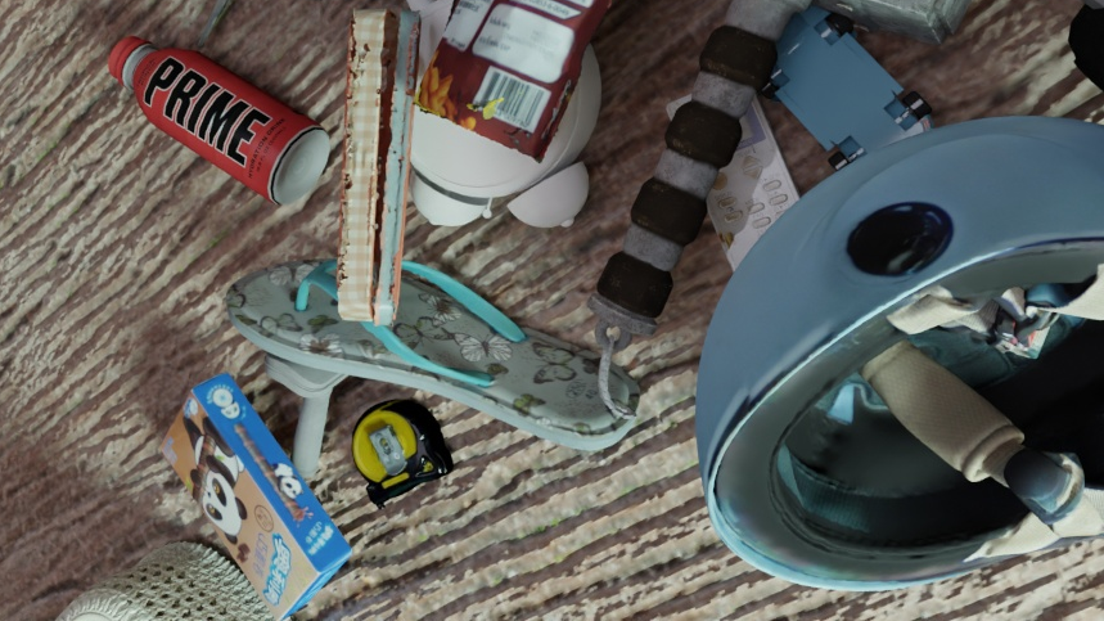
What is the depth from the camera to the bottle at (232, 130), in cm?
82.8
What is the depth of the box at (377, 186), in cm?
68.3
